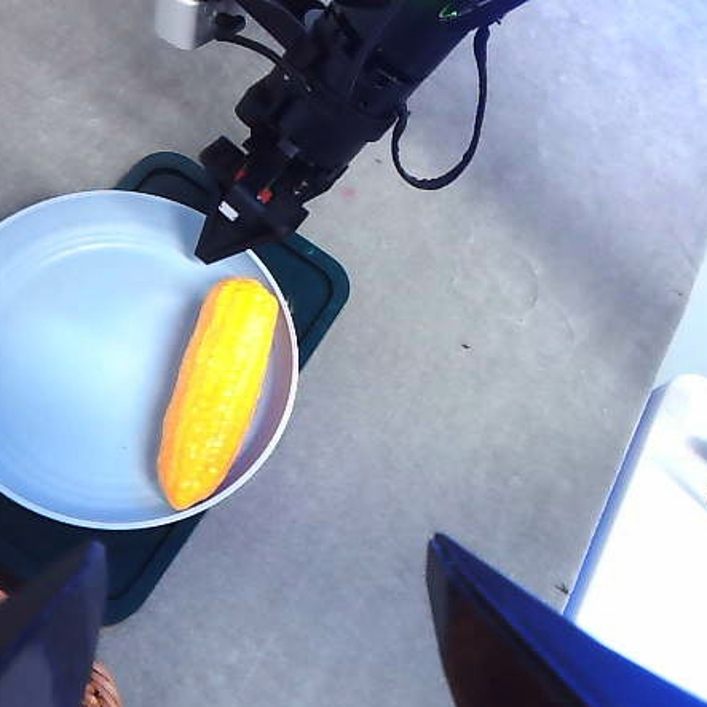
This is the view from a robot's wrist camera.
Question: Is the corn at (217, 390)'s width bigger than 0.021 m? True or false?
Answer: true

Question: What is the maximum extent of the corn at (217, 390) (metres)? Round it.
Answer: 0.14 m end to end.

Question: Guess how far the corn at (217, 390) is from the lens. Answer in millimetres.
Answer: The depth is 398 mm.

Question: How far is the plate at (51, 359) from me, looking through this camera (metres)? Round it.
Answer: About 0.43 m from the camera.

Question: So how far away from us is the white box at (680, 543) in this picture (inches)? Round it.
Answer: 19 in, roughly.

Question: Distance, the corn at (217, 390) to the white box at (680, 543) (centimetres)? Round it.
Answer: It comes to 32 cm.

